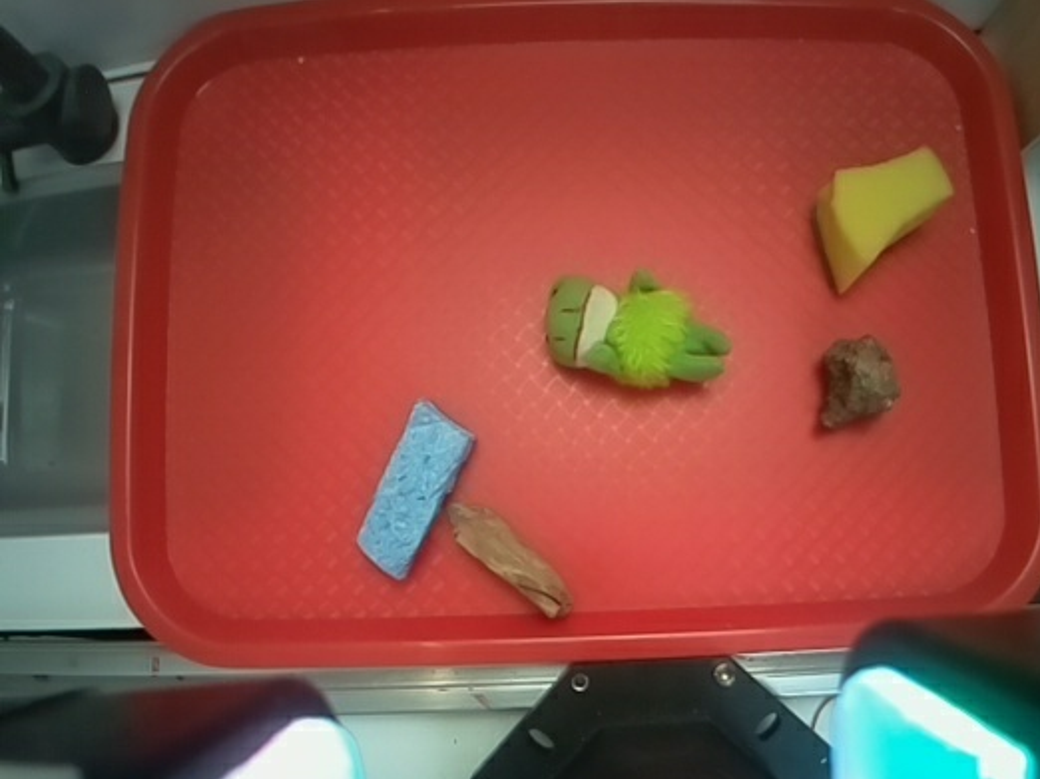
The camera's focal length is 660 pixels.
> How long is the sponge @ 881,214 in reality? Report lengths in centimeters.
Approximately 6.2 centimeters.
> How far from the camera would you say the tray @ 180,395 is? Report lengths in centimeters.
Approximately 27.6 centimeters.
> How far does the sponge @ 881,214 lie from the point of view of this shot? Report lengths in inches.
Approximately 10.5 inches.
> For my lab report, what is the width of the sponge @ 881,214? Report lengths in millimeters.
Approximately 38 millimeters.
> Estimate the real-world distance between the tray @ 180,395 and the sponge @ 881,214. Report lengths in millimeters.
Approximately 308 millimeters.
